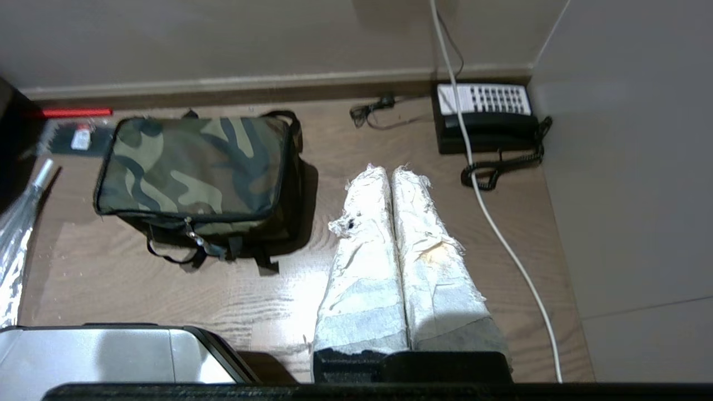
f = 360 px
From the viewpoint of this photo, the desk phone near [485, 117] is 744mm away.
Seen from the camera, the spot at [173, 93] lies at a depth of 833mm.
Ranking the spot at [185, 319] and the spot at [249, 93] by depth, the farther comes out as the spot at [249, 93].
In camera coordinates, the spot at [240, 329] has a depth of 673mm.
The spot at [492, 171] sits 766mm from the camera.
